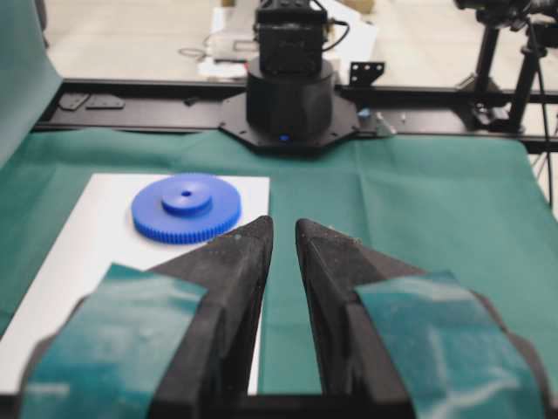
Quick one: the spot at pixel (288, 109) nearer the lens than the small gear near (187, 206)?

no

Compute the depth of the spot at pixel (139, 58) in camera coordinates. (in cm) Just the number.

260.8

If I'm looking through this camera, how far away is the spot at pixel (370, 209) in cm? Just the number.

61.2

So which is further, the spot at pixel (55, 218) or the spot at pixel (141, 116)?

spot at pixel (141, 116)

Estimate the distance between the camera and the spot at pixel (492, 209). (in cm) Just the number.

61.5

what is distance of the spot at pixel (404, 236) to the camera
(in cm) Just the number.

57.8

